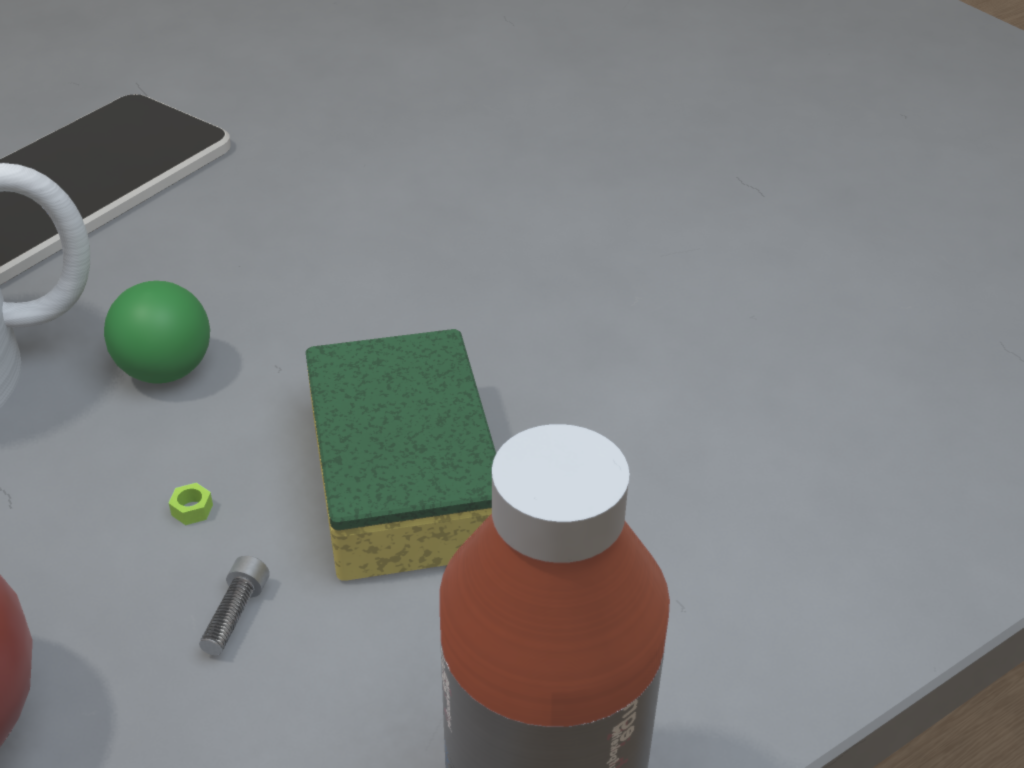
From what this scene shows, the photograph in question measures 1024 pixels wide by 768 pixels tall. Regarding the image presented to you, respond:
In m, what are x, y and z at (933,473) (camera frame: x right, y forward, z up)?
(0.155, 0.481, -0.033)

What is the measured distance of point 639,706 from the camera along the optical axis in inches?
12.22

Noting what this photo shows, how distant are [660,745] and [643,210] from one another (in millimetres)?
289

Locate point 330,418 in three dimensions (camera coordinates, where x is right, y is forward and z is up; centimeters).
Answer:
(-6.3, 45.3, -1.2)

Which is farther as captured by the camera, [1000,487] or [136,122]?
[136,122]

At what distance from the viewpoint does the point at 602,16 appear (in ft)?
2.50

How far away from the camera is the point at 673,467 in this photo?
1.579 feet

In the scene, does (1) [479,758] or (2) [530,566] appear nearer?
(2) [530,566]

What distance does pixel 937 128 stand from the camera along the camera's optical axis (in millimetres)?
670

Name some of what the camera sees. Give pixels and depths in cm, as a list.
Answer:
- nut (187, 497): 46.3 cm
- ball (157, 331): 48.7 cm

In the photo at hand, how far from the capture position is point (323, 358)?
1.564 feet

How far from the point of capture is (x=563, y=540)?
278mm

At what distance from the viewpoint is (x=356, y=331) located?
0.54 m

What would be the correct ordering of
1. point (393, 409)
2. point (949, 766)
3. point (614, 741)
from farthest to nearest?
1. point (949, 766)
2. point (393, 409)
3. point (614, 741)

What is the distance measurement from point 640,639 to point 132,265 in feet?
1.17

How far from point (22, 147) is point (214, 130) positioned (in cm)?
9.6

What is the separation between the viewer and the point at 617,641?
29.3 centimetres

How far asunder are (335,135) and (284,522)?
26.4 cm
